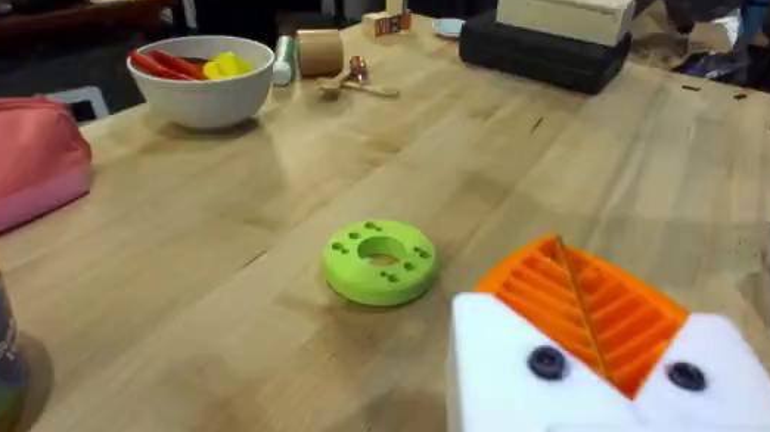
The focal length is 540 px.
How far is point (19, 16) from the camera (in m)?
1.211
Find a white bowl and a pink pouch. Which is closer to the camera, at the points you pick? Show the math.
White bowl: pixel (207, 103), depth ≈ 55.8 cm
Pink pouch: pixel (24, 146), depth ≈ 44.5 cm
Compare the depths: 44.5 < 55.8
Answer: pink pouch
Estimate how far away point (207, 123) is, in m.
0.579
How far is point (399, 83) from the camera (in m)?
0.765
